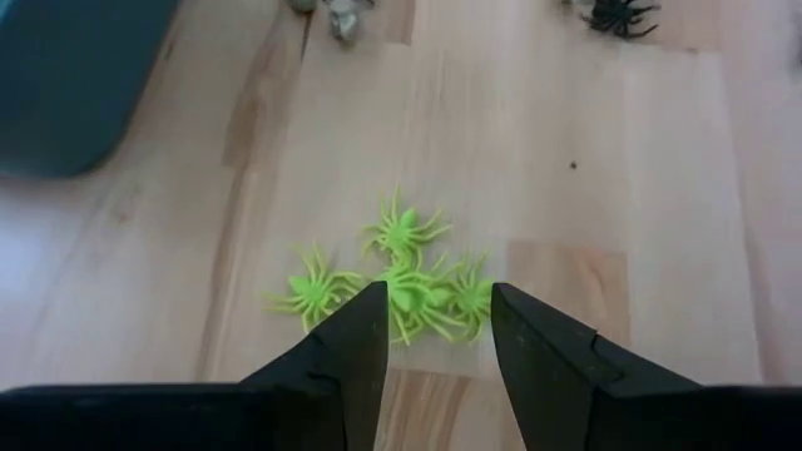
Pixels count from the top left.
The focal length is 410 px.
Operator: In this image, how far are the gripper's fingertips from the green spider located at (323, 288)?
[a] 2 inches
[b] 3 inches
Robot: [a]
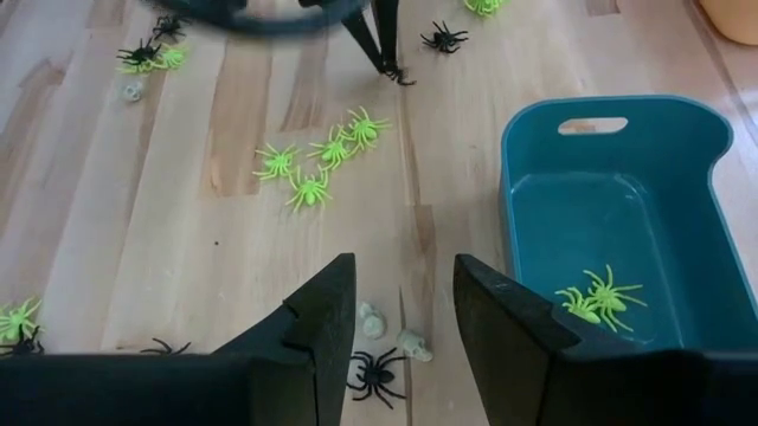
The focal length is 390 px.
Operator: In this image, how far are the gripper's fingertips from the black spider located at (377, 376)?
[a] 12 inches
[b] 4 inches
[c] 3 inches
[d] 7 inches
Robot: [b]
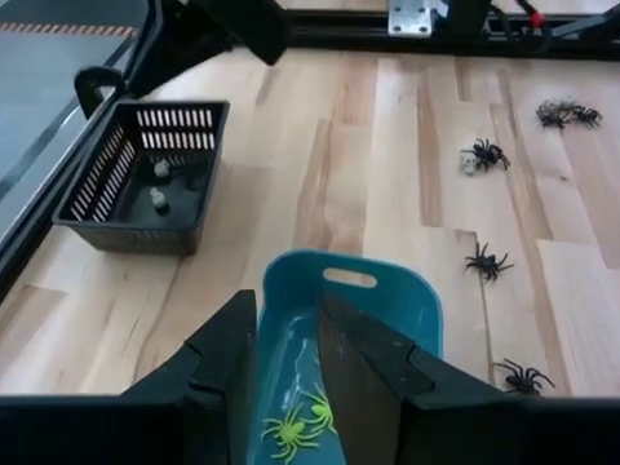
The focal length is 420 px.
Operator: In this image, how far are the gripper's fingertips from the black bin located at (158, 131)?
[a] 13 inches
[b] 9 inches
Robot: [a]
